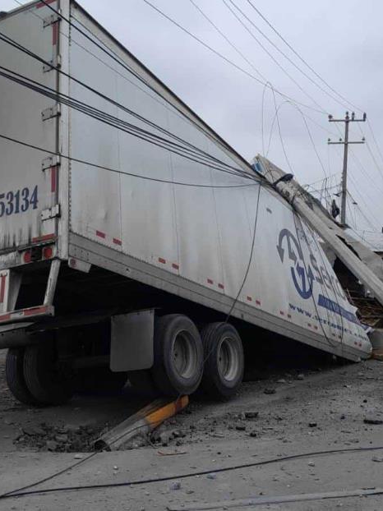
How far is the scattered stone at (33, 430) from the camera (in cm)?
737.1
